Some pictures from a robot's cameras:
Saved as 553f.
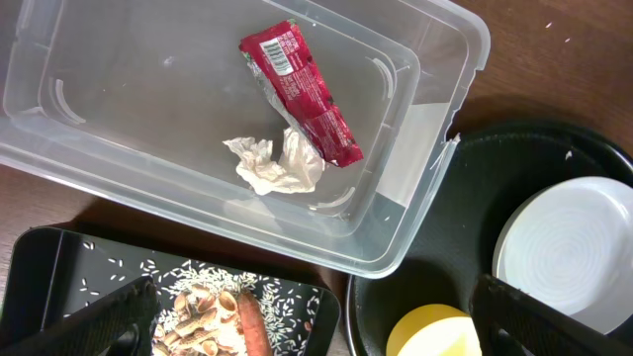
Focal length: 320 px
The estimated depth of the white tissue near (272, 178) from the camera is 27.1 cm.
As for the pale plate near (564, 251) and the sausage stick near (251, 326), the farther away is the pale plate.
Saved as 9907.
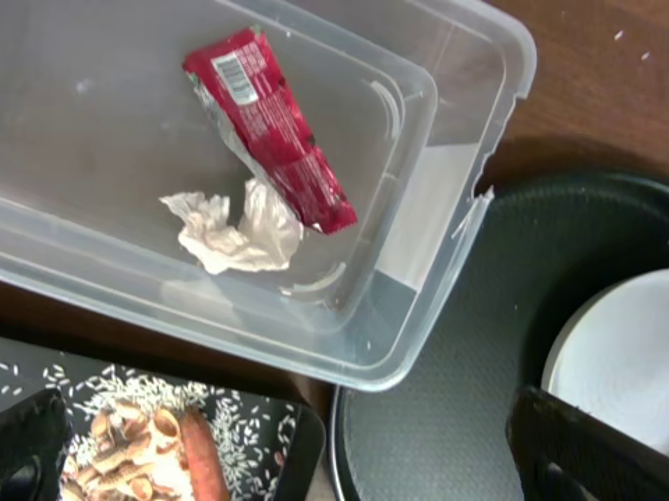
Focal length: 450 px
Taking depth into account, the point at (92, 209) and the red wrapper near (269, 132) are 12.4 cm apart.
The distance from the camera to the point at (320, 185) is 26.6 cm.
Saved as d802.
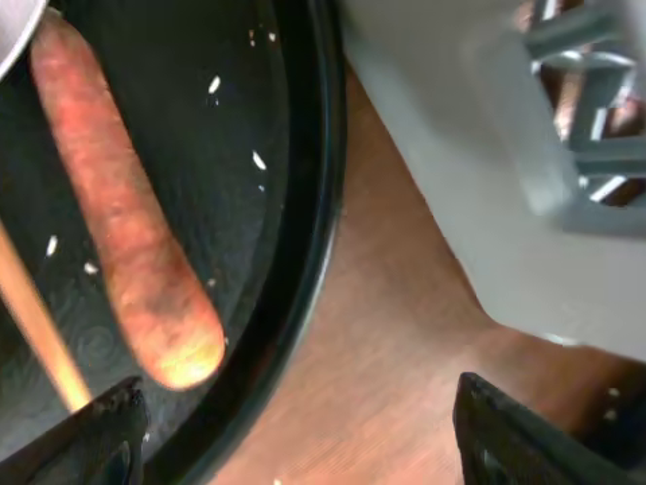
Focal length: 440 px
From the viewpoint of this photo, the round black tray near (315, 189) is 15.9 cm away.
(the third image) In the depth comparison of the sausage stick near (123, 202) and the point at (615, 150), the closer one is the sausage stick near (123, 202).
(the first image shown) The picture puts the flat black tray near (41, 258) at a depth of 27.6 cm.
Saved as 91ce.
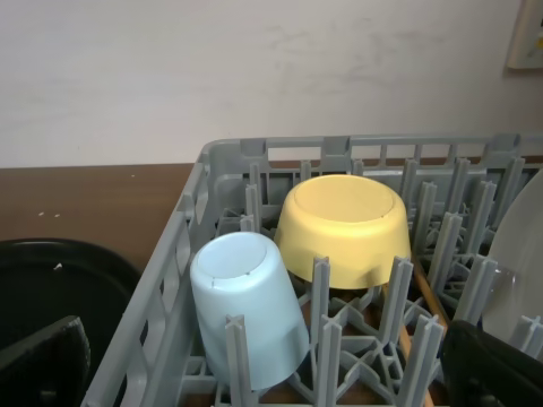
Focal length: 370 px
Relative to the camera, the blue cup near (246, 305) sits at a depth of 21.1 cm.
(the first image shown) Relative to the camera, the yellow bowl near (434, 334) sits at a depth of 30.1 cm.
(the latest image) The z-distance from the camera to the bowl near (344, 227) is 27.3 cm.
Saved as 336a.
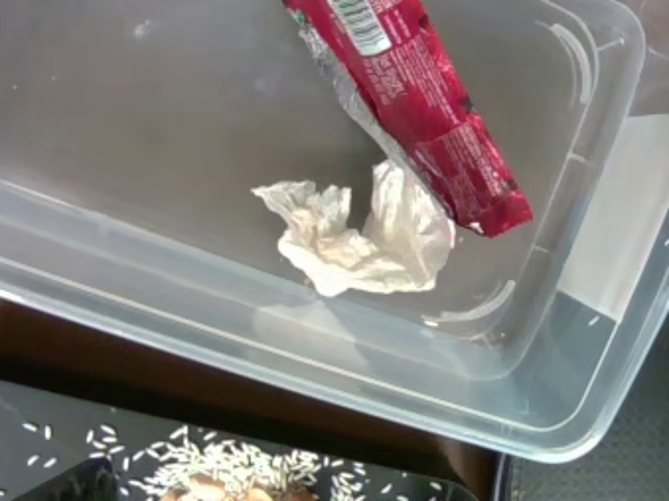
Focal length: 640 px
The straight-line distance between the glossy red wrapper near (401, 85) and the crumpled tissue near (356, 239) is 6.7 cm.
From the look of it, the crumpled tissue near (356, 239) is 27.0 cm from the camera.
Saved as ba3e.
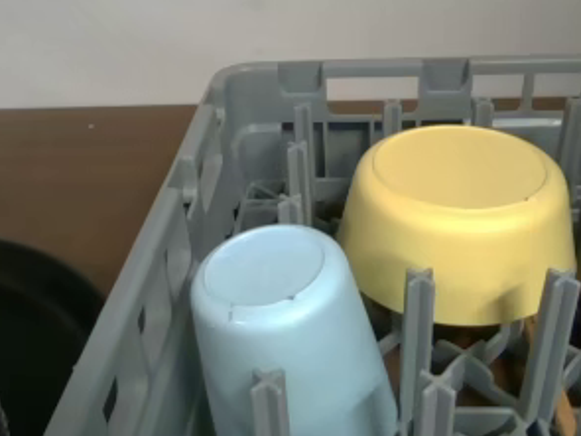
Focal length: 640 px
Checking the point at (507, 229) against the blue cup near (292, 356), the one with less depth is the blue cup near (292, 356).
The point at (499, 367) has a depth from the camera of 31.7 cm.
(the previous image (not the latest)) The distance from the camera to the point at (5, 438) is 32.2 cm.
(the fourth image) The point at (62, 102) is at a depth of 58.4 cm.
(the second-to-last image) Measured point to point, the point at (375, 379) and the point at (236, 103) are 13.9 cm apart.
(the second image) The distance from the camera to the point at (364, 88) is 30.2 cm.
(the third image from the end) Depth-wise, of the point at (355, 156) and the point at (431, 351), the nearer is the point at (431, 351).
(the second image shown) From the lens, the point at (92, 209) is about 27.6 cm away.
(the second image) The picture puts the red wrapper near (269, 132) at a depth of 26.5 cm.
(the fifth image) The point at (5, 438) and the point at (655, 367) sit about 31.7 cm from each other.
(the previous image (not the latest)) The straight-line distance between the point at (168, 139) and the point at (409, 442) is 18.4 cm.
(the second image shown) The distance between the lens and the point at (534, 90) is 33.5 cm.
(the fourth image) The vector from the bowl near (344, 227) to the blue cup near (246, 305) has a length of 10.1 cm.
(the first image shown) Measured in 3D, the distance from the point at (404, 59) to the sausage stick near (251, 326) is 28.8 cm.
